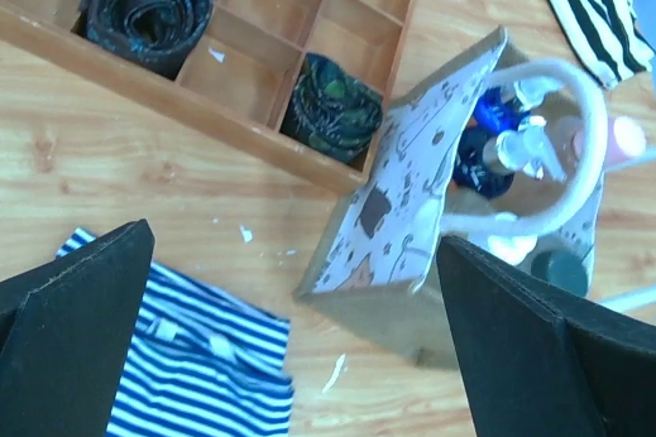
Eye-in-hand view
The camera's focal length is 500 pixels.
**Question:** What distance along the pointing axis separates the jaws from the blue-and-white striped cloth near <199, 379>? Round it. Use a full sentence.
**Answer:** Looking down the gripper's axis, the fingertips are behind the blue-and-white striped cloth near <199, 379> by 3 cm.

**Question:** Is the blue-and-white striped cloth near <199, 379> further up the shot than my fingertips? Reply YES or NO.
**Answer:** NO.

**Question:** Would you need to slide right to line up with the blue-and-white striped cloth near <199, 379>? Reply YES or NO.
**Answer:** NO.

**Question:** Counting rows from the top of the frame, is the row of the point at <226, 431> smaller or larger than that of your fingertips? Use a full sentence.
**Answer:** The row number is larger for the point at <226, 431>.

